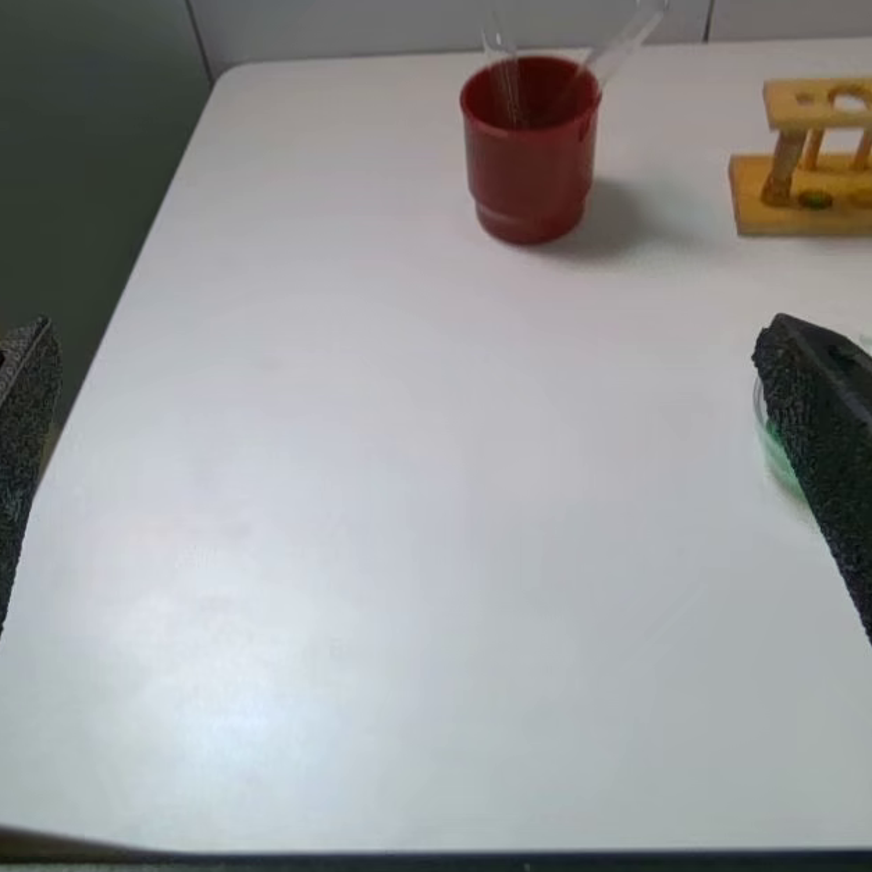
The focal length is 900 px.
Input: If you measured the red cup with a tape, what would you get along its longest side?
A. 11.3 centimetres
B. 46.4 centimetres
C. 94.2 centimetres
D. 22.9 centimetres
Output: A
